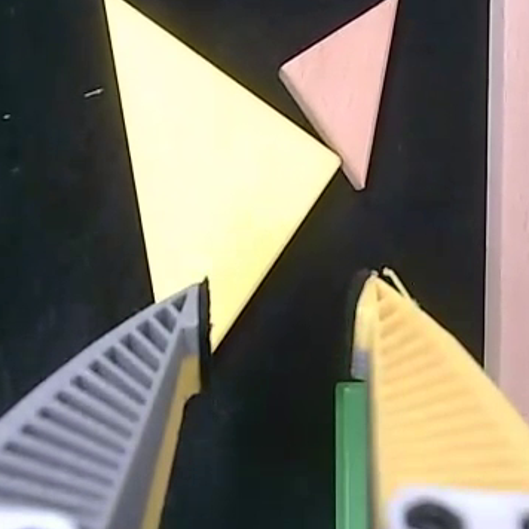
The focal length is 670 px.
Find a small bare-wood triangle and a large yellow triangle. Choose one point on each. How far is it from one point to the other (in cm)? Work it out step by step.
Small bare-wood triangle: at (348, 82), depth ≈ 16.5 cm
Large yellow triangle: at (207, 173), depth ≈ 15.7 cm
Offset in the image plane ≈ 4.1 cm
Depth offset = 16.5 - 15.7 = 0.8 cm
Total distance = √(offset in the image plane² + depth offset²) = √(4.1² + 0.8²) = 4.2 cm
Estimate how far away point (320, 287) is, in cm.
15.9
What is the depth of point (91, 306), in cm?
15.4
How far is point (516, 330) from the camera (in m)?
0.16
